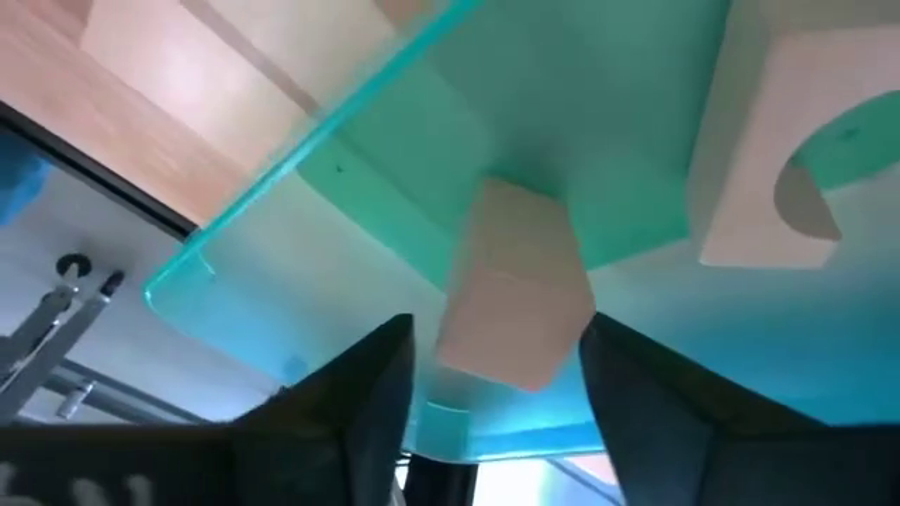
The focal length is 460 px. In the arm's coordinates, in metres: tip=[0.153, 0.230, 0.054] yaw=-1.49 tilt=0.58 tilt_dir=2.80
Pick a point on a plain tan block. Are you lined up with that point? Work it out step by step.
Plain tan block: pixel (515, 293)
Spot straight below the gripper: (498, 333)
Gap right in the image: about 0.002 m
Gap up in the image: about 0.015 m
Image right, in the arm's axes = (cos(yaw), sin(yaw)) = (cos(-1.49), sin(-1.49)) = (0.081, -0.997)
Image up, in the arm's axes = (-sin(yaw), cos(yaw)) = (0.997, 0.081)
Move = gap right * image right + gap up * image up = 0.002 * (0.081, -0.997) + 0.015 * (0.997, 0.081) = (0.015, -0.001) m
Target = tip + move = (0.153, 0.230) + (0.015, -0.001) = (0.168, 0.229) m
Length of the move = sqrt(0.015^2 + (-0.001)^2) = 0.015 m
Lined up (within 0.02 m)? 0.015 < 0.02, so yes
